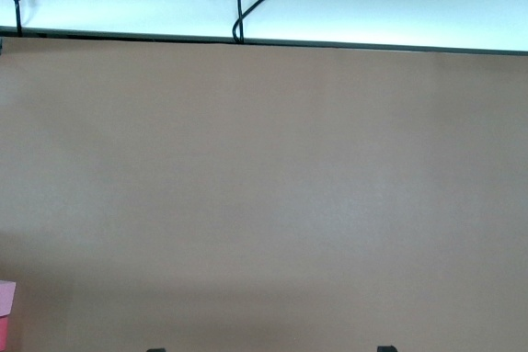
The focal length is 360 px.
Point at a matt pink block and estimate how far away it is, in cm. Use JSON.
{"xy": [6, 287], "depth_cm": 64.3}
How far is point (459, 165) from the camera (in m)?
0.658
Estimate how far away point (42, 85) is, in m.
0.680
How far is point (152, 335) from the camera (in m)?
0.650
